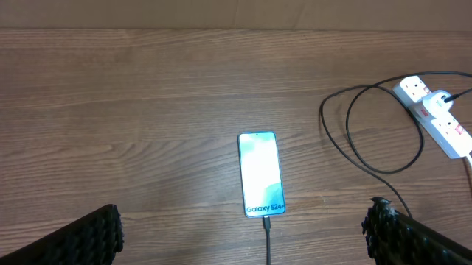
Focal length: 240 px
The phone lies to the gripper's right.
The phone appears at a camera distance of 44.7 centimeters.
